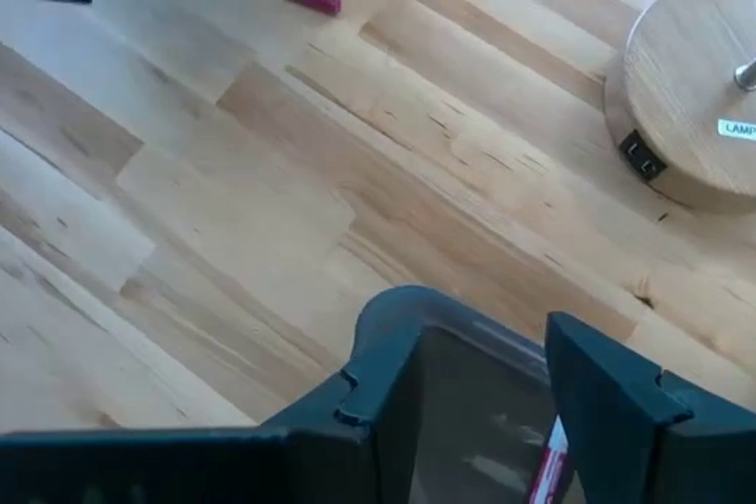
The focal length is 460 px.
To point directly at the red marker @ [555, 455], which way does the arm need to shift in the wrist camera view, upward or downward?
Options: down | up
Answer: down
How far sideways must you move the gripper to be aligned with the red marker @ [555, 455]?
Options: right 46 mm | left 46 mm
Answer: right 46 mm
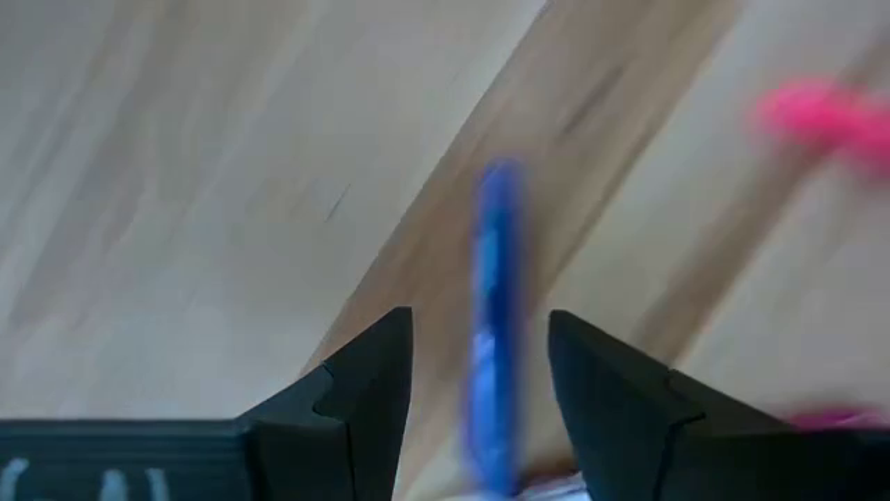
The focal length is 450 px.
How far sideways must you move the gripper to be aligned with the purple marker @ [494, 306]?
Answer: right 2 mm
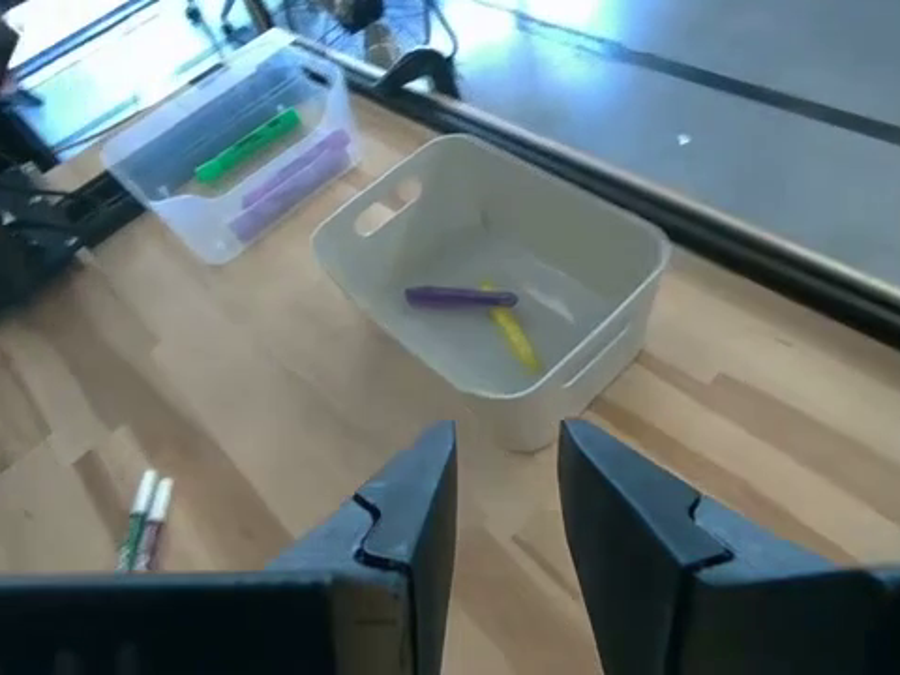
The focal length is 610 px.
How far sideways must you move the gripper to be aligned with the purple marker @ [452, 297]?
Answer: left 14 mm
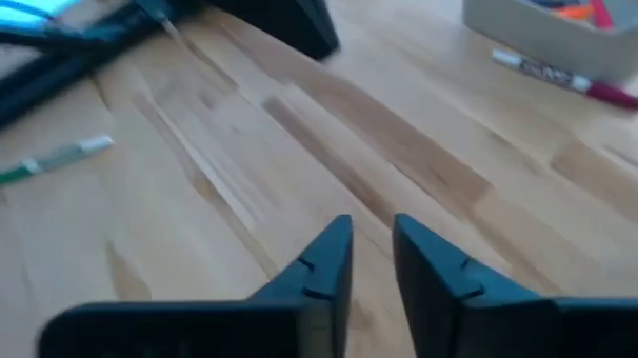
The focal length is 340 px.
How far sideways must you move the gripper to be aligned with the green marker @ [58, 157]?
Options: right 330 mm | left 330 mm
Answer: left 330 mm
